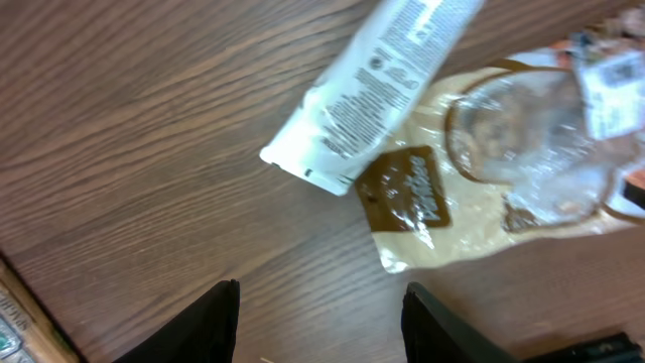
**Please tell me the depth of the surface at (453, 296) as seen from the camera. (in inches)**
11.7 inches

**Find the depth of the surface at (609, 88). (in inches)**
8.1 inches

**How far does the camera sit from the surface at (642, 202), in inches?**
9.2 inches

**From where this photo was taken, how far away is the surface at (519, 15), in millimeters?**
227 millimeters

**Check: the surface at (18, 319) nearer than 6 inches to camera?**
no

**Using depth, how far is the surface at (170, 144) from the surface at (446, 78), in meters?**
0.218 meters

